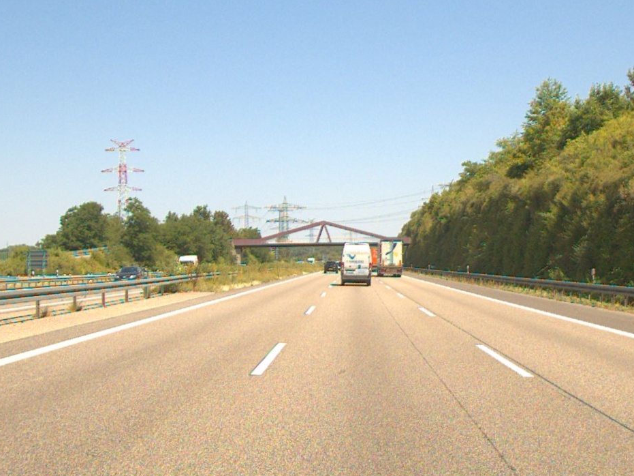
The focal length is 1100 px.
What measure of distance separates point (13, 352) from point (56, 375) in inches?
144

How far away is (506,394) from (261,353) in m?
6.78

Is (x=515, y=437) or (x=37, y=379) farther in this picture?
(x=37, y=379)

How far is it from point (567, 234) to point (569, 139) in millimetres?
18578

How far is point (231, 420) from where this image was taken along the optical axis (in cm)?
1074

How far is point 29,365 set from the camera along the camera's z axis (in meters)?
16.2

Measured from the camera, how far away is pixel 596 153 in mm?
68996

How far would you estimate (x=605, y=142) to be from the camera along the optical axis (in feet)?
227

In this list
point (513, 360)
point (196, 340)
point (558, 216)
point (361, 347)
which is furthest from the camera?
point (558, 216)

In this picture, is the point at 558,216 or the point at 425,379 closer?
the point at 425,379

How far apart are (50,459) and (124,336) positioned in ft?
45.7

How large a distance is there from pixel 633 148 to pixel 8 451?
58.9m

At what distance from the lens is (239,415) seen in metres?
11.2

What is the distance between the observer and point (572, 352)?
62.9 feet

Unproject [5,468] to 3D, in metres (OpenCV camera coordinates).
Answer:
(-2.31, 1.63, 8.26)

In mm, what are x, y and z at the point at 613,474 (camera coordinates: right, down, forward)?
(2200, 1670, 8045)

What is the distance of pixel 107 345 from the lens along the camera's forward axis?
1983 cm

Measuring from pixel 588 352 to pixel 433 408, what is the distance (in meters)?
8.18

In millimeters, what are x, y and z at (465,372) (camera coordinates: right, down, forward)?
(2123, 1837, 15646)

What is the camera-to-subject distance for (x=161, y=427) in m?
10.4

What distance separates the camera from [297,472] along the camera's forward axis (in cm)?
808

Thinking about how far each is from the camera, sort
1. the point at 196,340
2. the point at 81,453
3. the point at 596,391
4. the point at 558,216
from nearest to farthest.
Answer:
the point at 81,453 < the point at 596,391 < the point at 196,340 < the point at 558,216

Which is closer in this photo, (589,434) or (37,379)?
(589,434)
